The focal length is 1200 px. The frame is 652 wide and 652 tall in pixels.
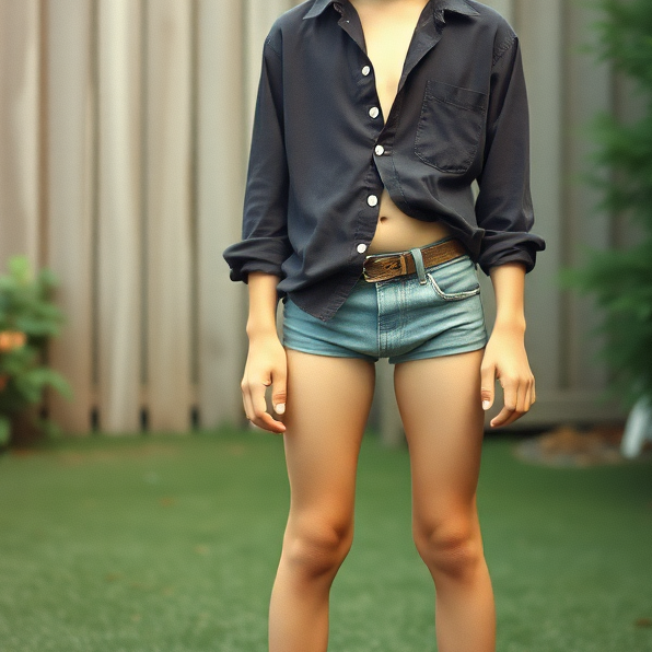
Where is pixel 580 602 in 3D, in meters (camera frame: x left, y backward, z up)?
(-0.68, -3.22, -0.74)

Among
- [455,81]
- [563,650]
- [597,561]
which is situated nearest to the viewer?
[455,81]

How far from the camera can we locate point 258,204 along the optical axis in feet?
6.57

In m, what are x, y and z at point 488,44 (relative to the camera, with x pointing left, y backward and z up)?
(-0.27, -1.96, 0.46)

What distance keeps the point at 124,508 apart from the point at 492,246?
8.23ft

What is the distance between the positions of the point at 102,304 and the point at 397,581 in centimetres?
229

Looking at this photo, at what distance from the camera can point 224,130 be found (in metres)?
5.19

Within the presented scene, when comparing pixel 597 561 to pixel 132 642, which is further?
pixel 597 561

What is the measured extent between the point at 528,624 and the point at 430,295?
4.70 feet

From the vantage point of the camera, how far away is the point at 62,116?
5.13 m

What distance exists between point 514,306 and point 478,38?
1.46ft

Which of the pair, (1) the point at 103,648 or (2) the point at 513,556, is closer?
(1) the point at 103,648

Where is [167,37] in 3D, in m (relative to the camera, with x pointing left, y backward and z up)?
(0.68, -5.18, 1.24)

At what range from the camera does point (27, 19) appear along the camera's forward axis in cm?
507

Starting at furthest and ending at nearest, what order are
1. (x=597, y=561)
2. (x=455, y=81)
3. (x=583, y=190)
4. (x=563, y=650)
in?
(x=583, y=190), (x=597, y=561), (x=563, y=650), (x=455, y=81)

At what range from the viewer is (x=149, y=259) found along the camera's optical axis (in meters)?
5.21

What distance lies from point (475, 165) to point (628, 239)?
11.2 ft

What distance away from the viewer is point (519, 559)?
141 inches

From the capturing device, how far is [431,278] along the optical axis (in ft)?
6.37

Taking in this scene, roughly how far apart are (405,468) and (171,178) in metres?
1.61

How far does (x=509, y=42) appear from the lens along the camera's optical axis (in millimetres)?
1994

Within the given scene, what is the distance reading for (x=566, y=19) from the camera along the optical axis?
514 cm

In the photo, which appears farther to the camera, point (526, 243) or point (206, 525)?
point (206, 525)
